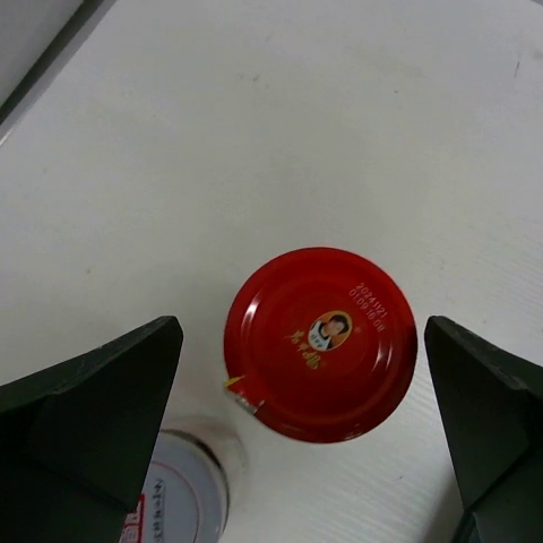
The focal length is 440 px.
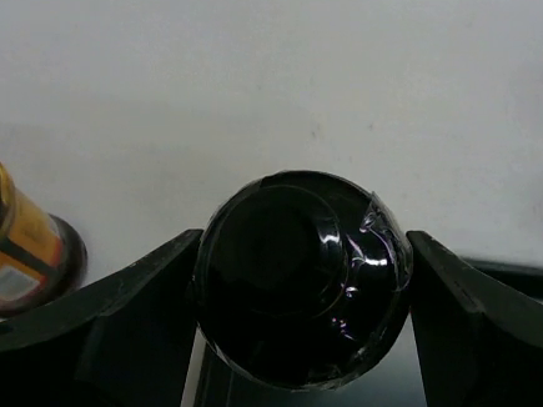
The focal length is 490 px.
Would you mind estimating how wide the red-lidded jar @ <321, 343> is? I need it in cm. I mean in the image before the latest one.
About 6.4 cm across.
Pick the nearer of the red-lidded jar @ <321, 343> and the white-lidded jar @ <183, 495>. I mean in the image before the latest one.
The red-lidded jar, by the look of it.
